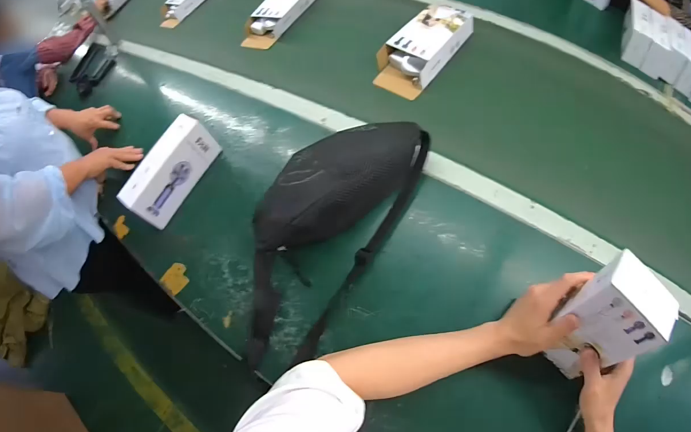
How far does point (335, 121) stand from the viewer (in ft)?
2.080

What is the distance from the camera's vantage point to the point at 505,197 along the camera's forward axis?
513 millimetres

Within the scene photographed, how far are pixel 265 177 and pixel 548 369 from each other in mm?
554

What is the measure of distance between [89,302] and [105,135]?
0.722 metres

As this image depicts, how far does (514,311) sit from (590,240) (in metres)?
0.204

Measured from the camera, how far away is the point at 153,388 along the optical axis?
1095 millimetres

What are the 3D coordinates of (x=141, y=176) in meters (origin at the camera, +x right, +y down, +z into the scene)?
(-0.353, -0.066, 0.538)

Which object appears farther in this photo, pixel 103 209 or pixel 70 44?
pixel 70 44

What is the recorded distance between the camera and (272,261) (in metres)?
0.518

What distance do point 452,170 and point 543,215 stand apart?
166 mm

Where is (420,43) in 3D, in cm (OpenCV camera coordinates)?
(14.7, -33.2, 61.7)

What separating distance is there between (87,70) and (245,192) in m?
0.918

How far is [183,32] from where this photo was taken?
0.896 metres

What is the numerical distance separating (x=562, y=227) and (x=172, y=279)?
653 mm

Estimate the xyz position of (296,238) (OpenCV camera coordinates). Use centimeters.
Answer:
(-7.2, 3.3, 51.7)

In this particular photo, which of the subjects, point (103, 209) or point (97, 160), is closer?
point (97, 160)

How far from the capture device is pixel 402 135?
0.527 m

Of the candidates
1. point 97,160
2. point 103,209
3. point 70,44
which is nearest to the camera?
point 97,160

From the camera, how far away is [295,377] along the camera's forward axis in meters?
0.380

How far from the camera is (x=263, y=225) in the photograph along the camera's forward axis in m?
0.501

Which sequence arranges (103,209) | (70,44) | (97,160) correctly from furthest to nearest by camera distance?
(70,44)
(103,209)
(97,160)

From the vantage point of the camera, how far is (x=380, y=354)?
385 mm
